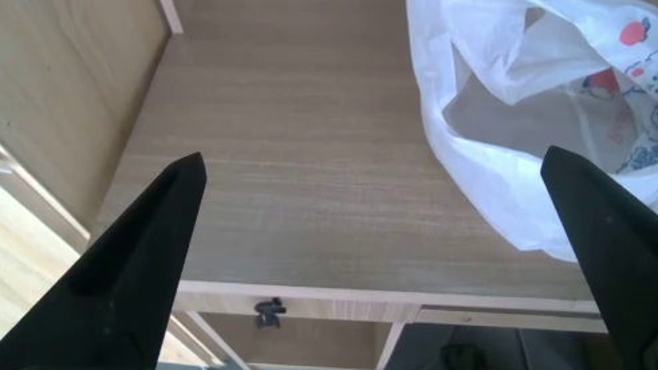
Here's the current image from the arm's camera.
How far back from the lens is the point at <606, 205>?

9.6cm

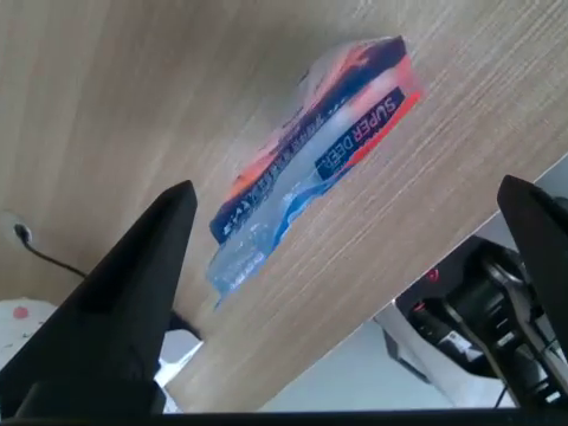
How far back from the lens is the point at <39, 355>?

7.2cm

